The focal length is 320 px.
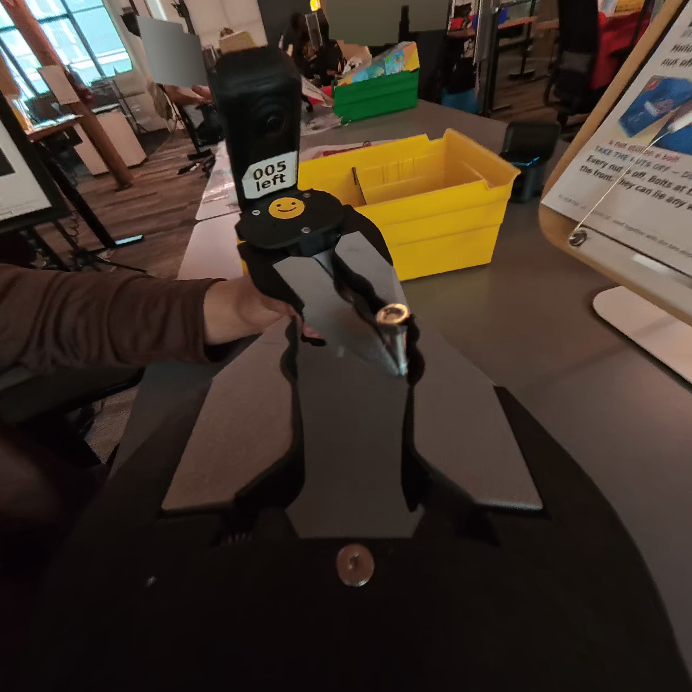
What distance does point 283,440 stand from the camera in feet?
0.248

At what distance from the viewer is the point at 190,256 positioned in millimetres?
544

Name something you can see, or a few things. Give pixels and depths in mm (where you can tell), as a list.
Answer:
- green bin (372, 96): 1050 mm
- yellow bin (425, 214): 316 mm
- nut (392, 314): 160 mm
- bolt (396, 347)

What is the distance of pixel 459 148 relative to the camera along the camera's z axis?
16.44 inches

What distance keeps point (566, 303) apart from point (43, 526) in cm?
54.2

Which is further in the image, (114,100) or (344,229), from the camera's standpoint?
(114,100)

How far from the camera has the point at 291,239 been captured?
0.683ft

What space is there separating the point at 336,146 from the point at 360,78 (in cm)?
34.2

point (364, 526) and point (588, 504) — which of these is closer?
point (588, 504)

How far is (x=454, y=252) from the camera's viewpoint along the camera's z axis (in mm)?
356

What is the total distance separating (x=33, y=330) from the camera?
0.326 metres

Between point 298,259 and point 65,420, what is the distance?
0.521m

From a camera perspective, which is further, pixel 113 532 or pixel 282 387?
pixel 282 387

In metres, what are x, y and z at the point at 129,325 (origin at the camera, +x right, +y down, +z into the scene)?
(-0.223, -0.021, 0.330)

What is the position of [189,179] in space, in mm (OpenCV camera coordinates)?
(-1966, -2097, 4012)

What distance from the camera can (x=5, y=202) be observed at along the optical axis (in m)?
0.598

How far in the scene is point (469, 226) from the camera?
0.333 m

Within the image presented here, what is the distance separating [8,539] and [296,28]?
530.2 cm
